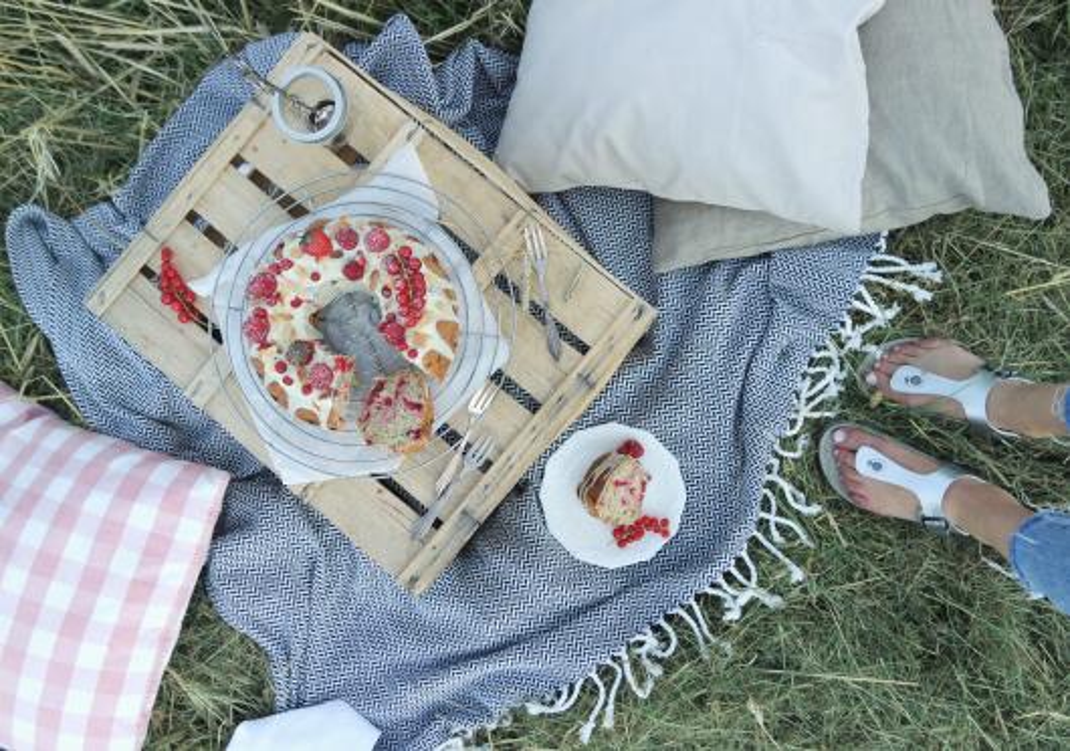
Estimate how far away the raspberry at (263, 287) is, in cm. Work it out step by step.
Opposite edges: (248, 286), (277, 285)
True span: about 3.1 cm
Span in the image = sqrt((277 - 248)^2 + (286 - 285)^2) = 29 px
Focal length: about 970 px
Depth = focal length * true span / span in the image = 970 * 3.1 / 29 = 103.7 cm
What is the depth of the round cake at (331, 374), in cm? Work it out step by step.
Opposite edges: (242, 322), (461, 322)
True span: about 22.8 cm
Span in the image = 461 - 242 = 219 px
Depth = focal length * true span / span in the image = 970 * 22.8 / 219 = 101.0 cm
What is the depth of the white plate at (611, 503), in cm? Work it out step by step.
Opposite edges: (538, 495), (687, 495)
True span: about 19.2 cm
Span in the image = 687 - 538 = 149 px
Depth = focal length * true span / span in the image = 970 * 19.2 / 149 = 125.0 cm
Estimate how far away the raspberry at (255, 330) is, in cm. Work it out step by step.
Opposite edges: (260, 311), (260, 345)
True span: about 3.5 cm
Span in the image = 345 - 311 = 34 px
Depth = focal length * true span / span in the image = 970 * 3.5 / 34 = 99.9 cm
